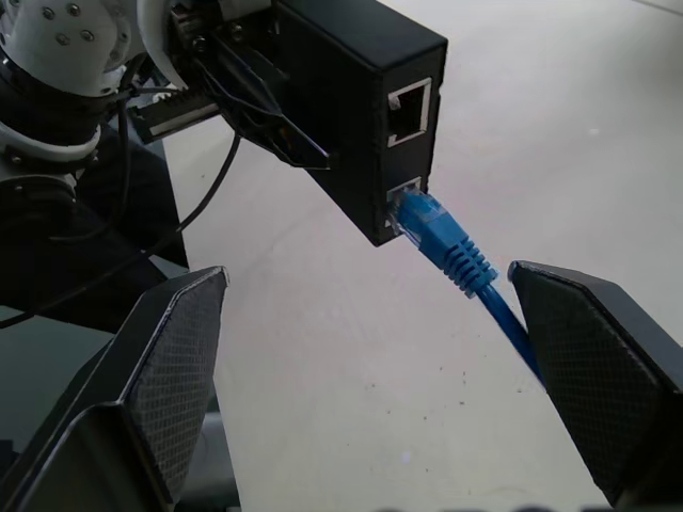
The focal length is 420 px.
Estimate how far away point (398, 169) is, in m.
0.111
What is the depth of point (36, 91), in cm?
19.9
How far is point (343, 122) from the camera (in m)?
0.110
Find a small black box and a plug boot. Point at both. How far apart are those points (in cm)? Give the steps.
Small black box: pixel (363, 96), depth ≈ 9.8 cm
Plug boot: pixel (437, 229), depth ≈ 10.9 cm
Offset in the image plane ≈ 3.6 cm
Depth offset = 10.9 - 9.8 = 1.1 cm
Straight-line distance = sqrt(offset in the image plane^2 + depth offset^2) = sqrt(3.6^2 + 1.1^2) = 3.8 cm
